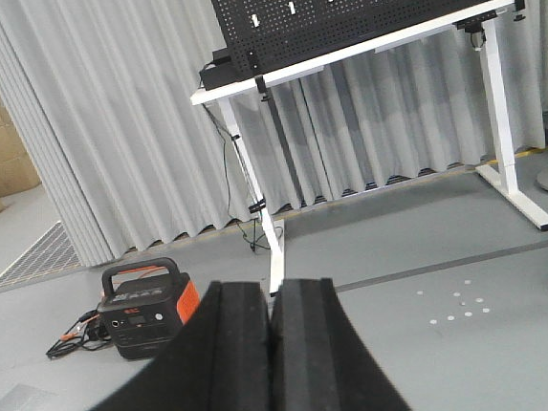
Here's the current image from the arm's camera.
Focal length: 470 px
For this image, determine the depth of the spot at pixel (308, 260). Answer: The camera is 2.06 m from the spot at pixel (308, 260).
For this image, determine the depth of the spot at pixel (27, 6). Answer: The camera is 2.19 m from the spot at pixel (27, 6).
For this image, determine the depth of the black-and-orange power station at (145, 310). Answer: The camera is 1.64 m from the black-and-orange power station at (145, 310).
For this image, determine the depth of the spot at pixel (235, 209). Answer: The camera is 2.56 m from the spot at pixel (235, 209).
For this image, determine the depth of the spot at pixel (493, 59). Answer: The camera is 1.78 m from the spot at pixel (493, 59).
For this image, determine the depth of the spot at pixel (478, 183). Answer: The camera is 2.22 m from the spot at pixel (478, 183).
